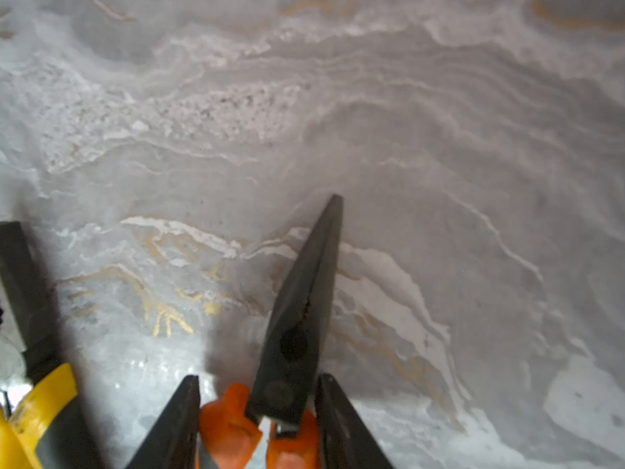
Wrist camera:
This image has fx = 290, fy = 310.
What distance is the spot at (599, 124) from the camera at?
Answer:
8.7cm.
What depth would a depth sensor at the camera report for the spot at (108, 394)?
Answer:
10.0cm.
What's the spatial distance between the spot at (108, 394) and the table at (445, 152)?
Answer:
13.9cm.
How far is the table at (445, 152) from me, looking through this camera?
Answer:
8.7cm.
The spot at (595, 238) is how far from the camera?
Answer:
9.3cm.
